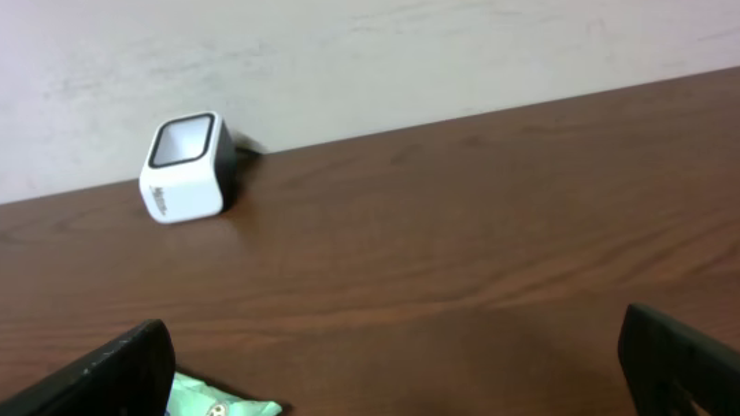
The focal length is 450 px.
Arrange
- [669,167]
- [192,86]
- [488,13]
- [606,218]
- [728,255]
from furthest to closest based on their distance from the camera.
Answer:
[192,86], [488,13], [669,167], [606,218], [728,255]

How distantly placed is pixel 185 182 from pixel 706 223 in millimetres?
482

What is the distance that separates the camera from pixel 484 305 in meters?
0.311

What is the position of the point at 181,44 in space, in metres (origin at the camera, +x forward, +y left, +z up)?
(0.554, 0.235, 0.205)

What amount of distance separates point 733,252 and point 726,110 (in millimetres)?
251

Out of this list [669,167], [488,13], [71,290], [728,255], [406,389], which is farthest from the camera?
[488,13]

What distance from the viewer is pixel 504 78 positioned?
0.567 m

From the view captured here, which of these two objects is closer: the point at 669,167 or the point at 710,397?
the point at 710,397

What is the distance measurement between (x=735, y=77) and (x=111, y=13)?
0.768 metres

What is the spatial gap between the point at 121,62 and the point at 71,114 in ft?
0.364

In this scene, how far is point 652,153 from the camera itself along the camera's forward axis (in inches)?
16.61

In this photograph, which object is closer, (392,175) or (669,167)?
(669,167)

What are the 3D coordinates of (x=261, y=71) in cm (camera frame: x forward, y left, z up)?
(56.9, 13.9, 17.5)

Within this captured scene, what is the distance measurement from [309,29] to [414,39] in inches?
5.14

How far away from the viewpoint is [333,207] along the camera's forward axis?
0.466 m

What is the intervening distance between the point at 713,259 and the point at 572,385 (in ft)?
0.487

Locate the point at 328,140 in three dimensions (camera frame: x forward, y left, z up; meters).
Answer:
(0.619, 0.058, 0.095)

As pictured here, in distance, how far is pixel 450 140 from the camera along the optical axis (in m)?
0.538

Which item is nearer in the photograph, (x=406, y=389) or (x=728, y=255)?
(x=406, y=389)

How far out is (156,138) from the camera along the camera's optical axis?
533mm

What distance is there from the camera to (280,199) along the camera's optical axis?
50.9 centimetres

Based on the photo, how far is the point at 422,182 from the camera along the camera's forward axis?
470 millimetres

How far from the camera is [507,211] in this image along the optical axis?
0.396 metres
